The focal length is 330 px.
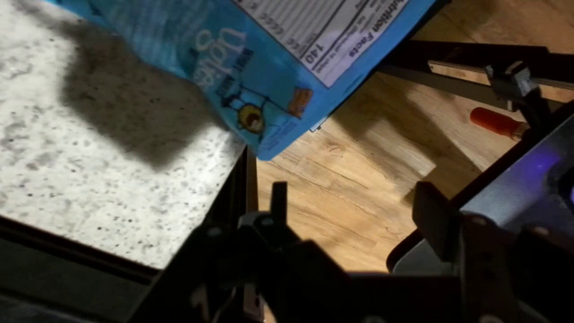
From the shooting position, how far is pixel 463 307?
0.243ft

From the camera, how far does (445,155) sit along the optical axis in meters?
1.240

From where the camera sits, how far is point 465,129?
121.0 cm

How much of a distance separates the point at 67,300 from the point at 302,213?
109.6 cm

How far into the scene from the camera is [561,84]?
10.14 inches

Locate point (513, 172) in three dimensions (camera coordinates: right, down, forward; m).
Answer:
(0.182, 0.009, 0.267)

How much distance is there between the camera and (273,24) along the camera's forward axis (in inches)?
6.38

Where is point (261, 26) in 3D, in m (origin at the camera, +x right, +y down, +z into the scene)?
(-0.014, -0.067, 0.162)

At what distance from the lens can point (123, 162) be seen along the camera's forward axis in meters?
0.216

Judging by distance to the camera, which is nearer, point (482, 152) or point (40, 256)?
point (40, 256)

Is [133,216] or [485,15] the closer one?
[133,216]

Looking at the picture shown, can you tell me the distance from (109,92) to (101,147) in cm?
3.6

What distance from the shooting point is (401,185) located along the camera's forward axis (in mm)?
1269

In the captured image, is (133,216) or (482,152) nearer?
(133,216)

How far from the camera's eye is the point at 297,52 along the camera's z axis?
16.8 centimetres

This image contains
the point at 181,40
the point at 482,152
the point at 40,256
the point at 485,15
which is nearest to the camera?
the point at 181,40

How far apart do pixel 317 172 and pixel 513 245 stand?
43.30 inches

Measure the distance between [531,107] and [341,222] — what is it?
1049 mm

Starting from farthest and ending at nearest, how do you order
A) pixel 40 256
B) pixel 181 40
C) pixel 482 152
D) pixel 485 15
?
pixel 482 152 > pixel 485 15 > pixel 40 256 > pixel 181 40

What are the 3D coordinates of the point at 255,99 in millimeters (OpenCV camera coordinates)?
(-18, -34, 179)

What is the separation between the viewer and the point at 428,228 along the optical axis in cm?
15.0

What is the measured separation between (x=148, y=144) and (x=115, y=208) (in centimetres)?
5.3

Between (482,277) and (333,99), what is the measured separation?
0.129 m
